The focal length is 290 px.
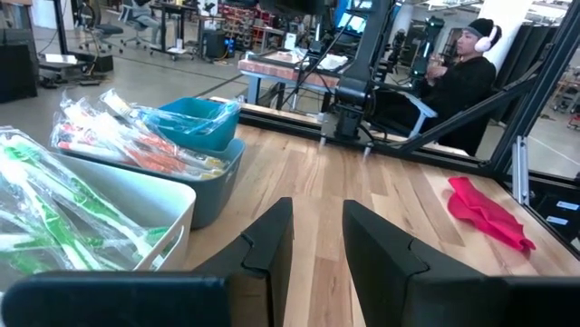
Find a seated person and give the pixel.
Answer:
[458, 77]

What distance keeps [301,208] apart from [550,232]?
0.45 m

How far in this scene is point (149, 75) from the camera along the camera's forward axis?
408.0cm

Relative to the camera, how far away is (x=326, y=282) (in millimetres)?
324

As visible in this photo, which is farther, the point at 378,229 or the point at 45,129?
the point at 45,129

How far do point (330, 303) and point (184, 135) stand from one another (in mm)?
315

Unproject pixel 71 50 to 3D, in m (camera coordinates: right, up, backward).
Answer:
(-2.863, 1.499, -3.766)

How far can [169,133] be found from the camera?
1.472 ft

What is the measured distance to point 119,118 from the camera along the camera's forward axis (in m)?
0.39

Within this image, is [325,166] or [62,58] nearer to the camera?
[325,166]

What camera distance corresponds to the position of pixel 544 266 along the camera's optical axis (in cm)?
41.6

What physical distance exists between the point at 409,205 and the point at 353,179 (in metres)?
0.11

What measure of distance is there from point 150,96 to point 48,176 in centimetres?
338.7

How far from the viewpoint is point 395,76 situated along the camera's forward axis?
6.021ft

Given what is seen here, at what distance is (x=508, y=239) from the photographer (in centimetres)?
44.8

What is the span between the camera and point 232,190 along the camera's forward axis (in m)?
0.43

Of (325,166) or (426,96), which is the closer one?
(325,166)

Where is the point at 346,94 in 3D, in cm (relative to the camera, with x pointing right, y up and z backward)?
(12.3, 16.0, -66.1)
